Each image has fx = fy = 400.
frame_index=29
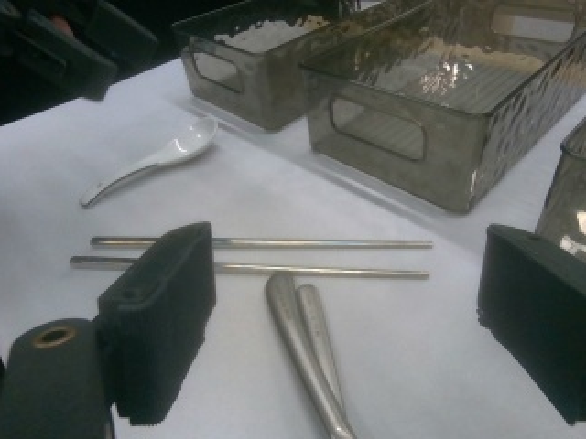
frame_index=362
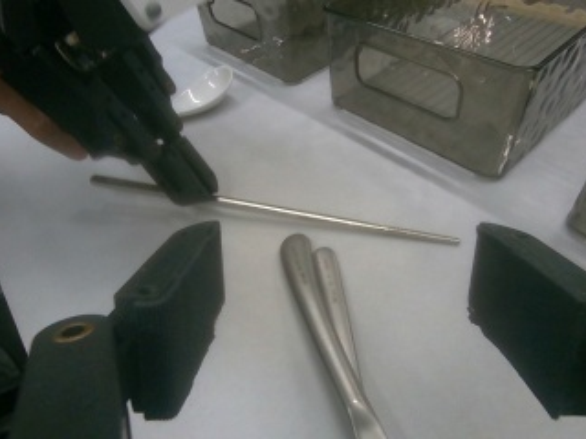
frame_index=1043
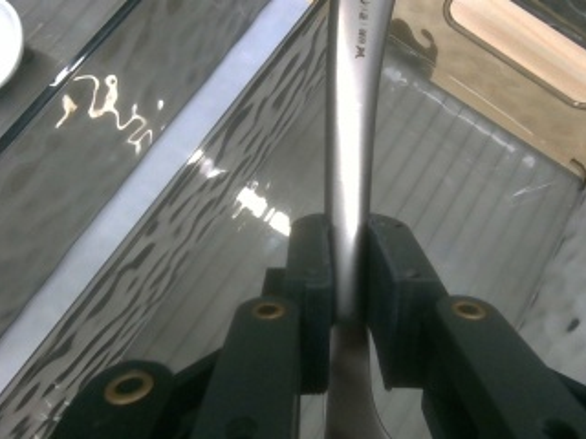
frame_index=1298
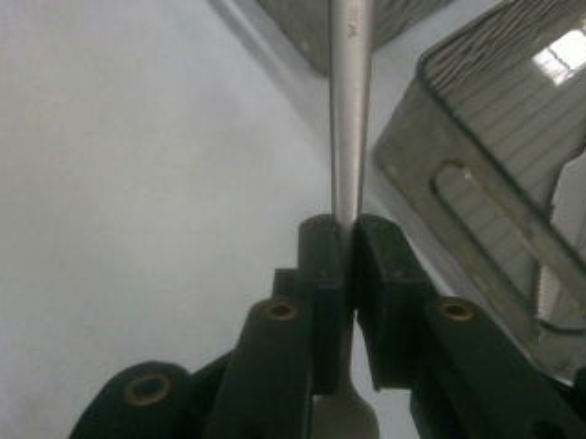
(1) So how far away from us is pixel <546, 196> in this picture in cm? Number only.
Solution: 21.4
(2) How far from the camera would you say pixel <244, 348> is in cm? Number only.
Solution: 6.1
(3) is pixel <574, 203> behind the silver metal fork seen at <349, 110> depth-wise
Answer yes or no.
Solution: Yes
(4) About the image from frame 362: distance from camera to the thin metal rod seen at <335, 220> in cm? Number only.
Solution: 24.3
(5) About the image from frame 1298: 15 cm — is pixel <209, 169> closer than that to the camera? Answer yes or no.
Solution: No
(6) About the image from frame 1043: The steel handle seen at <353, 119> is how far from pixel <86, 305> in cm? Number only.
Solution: 8.6
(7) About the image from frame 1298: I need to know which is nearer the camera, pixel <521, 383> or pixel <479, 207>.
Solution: pixel <521, 383>
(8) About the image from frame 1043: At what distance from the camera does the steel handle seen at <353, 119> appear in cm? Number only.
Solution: 8.6
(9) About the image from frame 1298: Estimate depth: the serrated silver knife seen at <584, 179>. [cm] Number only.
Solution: 21.7
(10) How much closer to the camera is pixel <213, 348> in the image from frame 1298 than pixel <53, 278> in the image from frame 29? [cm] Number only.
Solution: 9.0
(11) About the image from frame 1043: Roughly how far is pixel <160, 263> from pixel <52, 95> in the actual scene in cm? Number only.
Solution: 6.3
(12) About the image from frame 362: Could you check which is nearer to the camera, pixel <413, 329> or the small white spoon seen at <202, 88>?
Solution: pixel <413, 329>
